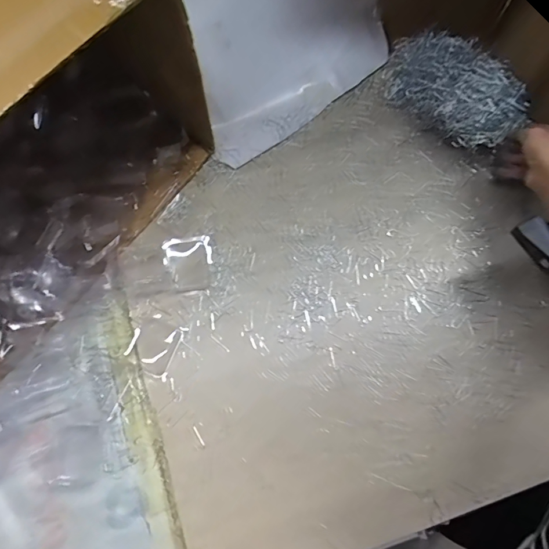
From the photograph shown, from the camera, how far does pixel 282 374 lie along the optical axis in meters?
0.58

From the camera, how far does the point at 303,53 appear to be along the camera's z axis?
751 millimetres

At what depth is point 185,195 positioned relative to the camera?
68.4cm

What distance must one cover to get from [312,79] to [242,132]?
0.617 feet

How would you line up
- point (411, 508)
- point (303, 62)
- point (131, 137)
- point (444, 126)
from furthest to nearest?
point (303, 62)
point (444, 126)
point (131, 137)
point (411, 508)

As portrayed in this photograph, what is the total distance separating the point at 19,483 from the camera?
1.770 feet

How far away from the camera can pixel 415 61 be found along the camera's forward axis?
0.69 m

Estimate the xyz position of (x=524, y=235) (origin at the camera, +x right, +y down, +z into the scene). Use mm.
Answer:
(315, -49, 500)

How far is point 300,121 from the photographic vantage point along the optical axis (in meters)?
0.73

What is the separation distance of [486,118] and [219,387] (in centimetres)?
57.9

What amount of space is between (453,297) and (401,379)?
6.07 inches

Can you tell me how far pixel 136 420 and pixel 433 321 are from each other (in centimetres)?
46.1

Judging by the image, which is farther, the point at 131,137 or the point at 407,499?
the point at 131,137

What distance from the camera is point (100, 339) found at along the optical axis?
611mm

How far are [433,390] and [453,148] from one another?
0.41 metres

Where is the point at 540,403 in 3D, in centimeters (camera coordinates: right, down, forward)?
(36.9, 17.8, 55.0)

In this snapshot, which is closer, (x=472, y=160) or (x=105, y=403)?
(x=105, y=403)

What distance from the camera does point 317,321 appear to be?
60.5 centimetres

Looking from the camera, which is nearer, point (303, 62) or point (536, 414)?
point (536, 414)

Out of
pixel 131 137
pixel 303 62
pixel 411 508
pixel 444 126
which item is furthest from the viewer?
pixel 303 62

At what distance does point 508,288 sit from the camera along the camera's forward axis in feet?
1.99

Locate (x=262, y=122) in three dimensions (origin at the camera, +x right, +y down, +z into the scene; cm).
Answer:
(-2.3, -28.4, 74.0)

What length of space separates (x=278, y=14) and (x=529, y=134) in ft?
1.55
